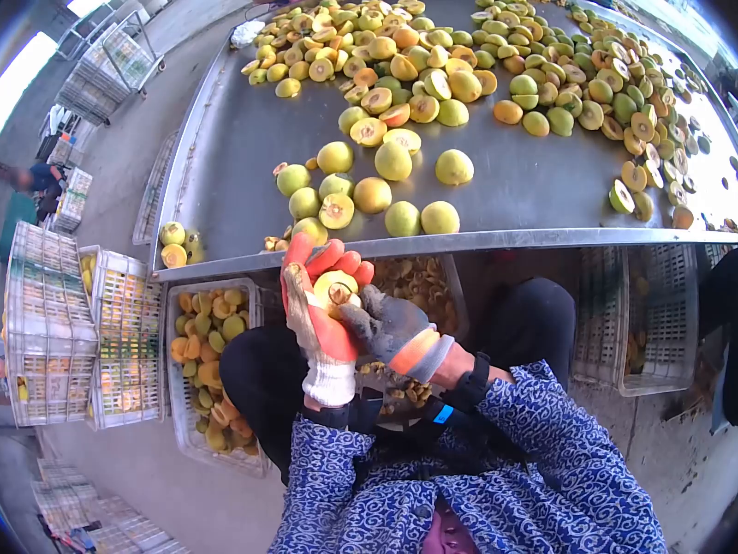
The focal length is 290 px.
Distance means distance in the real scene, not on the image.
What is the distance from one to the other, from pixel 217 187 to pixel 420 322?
537mm

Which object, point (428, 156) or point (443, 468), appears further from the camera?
point (428, 156)

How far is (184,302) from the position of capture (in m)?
0.710

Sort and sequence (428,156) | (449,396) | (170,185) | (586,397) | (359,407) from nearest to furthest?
(449,396)
(359,407)
(428,156)
(170,185)
(586,397)

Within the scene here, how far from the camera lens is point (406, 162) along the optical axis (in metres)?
0.433

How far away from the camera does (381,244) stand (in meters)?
0.414

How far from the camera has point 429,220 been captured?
0.424 m

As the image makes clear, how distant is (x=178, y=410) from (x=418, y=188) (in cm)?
89.7

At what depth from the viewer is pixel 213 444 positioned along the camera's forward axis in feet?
2.045

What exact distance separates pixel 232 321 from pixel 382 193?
473mm

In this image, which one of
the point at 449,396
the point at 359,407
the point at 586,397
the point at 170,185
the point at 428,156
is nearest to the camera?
the point at 449,396

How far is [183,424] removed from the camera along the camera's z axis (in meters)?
0.656

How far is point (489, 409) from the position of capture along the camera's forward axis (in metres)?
0.288

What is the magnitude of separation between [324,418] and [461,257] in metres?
0.669

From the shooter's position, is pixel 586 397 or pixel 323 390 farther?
pixel 586 397

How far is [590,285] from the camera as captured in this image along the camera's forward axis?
2.070 ft

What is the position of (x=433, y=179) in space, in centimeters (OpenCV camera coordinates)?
(11.5, -17.5, 48.2)

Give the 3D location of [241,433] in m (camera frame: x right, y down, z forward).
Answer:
(-0.350, 0.425, 0.634)

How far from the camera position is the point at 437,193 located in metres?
0.471

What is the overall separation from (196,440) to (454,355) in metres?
0.875

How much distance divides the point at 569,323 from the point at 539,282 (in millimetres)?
71

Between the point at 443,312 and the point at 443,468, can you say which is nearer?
the point at 443,468

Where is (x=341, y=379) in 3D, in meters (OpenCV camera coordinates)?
(-0.033, 0.125, 0.331)
